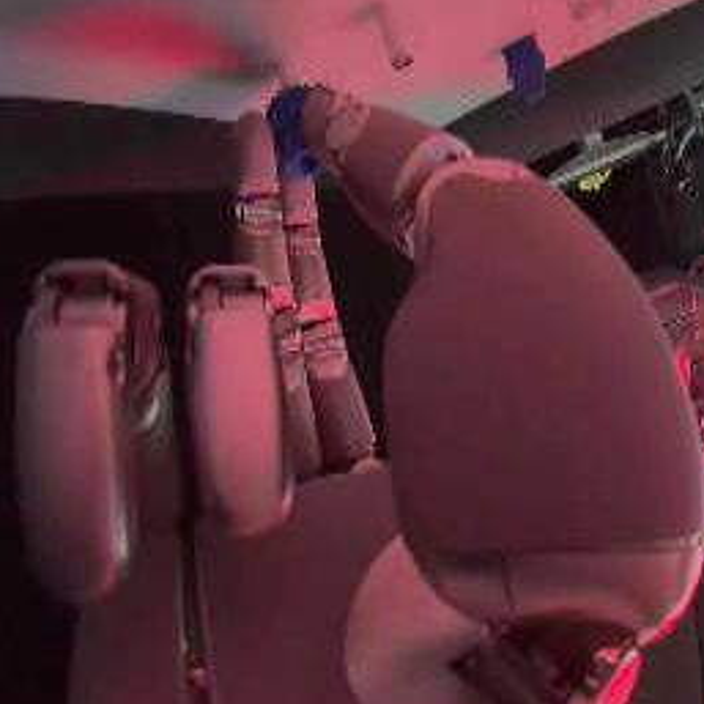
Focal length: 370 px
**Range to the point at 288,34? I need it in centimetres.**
10.4 centimetres

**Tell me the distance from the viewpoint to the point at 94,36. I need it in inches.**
2.8 inches

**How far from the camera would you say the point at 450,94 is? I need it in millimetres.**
193 millimetres

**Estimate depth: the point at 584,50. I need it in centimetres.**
17.3 centimetres

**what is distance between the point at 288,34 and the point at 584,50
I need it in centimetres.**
20.0 centimetres

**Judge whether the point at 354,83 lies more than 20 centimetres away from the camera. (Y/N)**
N

